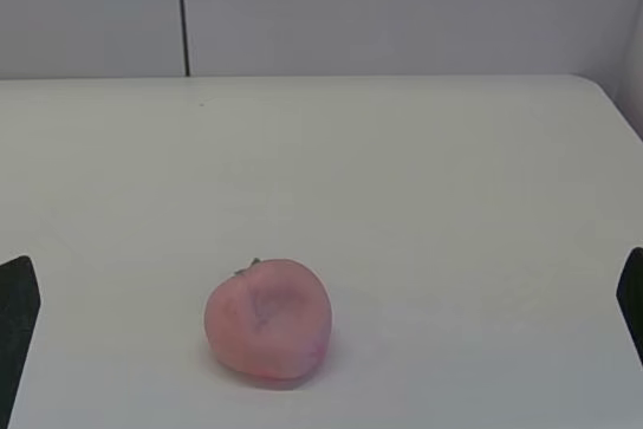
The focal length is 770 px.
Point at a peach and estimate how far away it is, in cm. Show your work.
Position in the image: (268, 320)
Endpoints: (203, 323), (332, 323)
Size in pixels = 332 - 203 = 129 px
Actual size ≈ 6.1 cm
Depth = focal length · actual size / size in pixels = 770 · 6.1 / 129 = 36.4 cm
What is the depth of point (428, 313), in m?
0.42
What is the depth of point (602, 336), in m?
0.40
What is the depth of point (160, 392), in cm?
37.5
